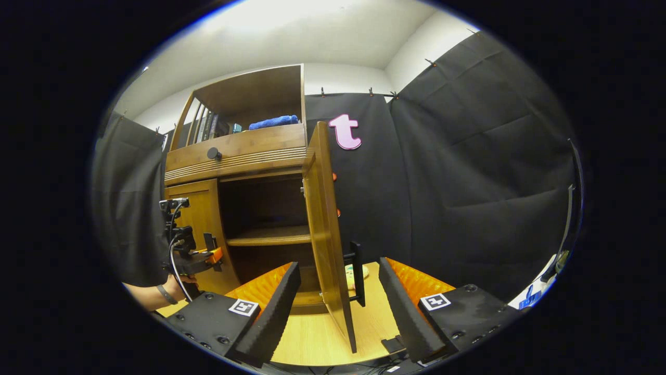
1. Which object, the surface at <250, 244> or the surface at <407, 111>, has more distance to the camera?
The surface at <407, 111>.
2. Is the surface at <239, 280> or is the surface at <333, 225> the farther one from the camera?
The surface at <239, 280>.
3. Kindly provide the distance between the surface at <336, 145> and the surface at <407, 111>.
41.0cm.
